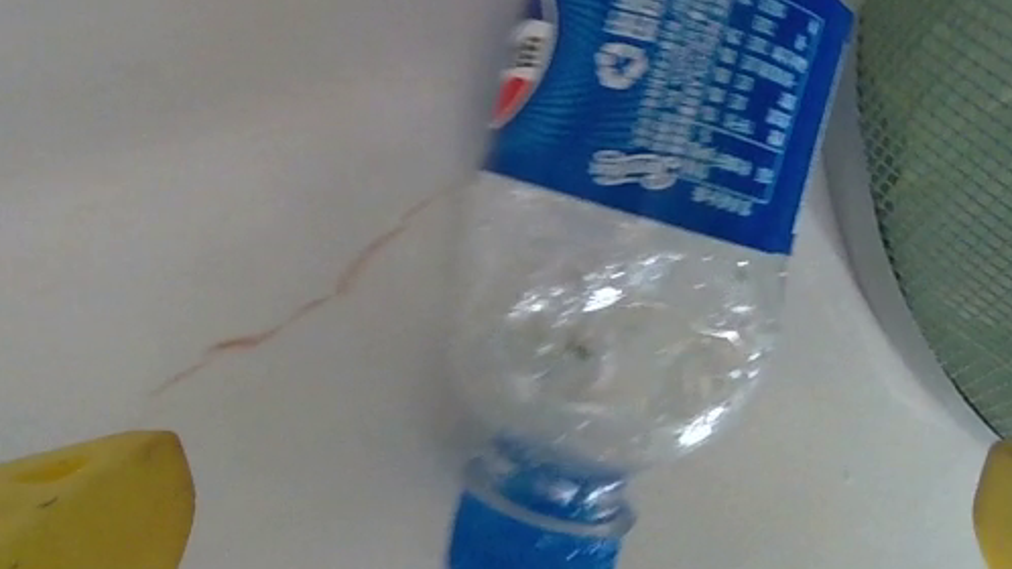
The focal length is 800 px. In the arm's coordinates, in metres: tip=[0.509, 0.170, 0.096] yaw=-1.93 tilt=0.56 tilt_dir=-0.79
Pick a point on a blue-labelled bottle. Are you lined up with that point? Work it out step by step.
Blue-labelled bottle: at (683, 33)
Where the gripper would land: (529, 406)
Error right in the picture ≈ 0.019 m
Error up in the picture ≈ 0.058 m
Picture right, in the arm's axes = (cos(yaw), sin(yaw)) = (cos(-1.93), sin(-1.93)) = (-0.352, -0.936)
Picture up, in the arm's axes = (-sin(yaw), cos(yaw)) = (0.936, -0.352)
Move = error right * picture right + error up * picture up = 0.019 * (-0.352, -0.936) + 0.058 * (0.936, -0.352) = (0.048, -0.038) m
New position = tip + move = (0.509, 0.170) + (0.048, -0.038) = (0.557, 0.132) m
Distance to move = sqrt(0.048^2 + (-0.038)^2) = 0.061 m
Lined up (within 0.02 m)? 0.061 >= 0.02, so no
